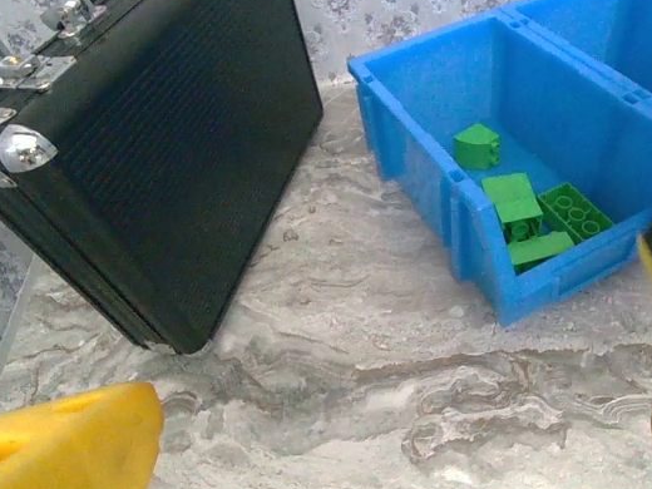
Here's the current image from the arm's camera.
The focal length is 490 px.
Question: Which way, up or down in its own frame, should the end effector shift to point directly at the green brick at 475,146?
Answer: Move the gripper down.

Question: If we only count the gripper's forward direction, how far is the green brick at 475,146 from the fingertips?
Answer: The green brick at 475,146: 36.8 cm.

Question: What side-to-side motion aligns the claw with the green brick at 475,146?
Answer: 6.6 cm to the right, approximately.

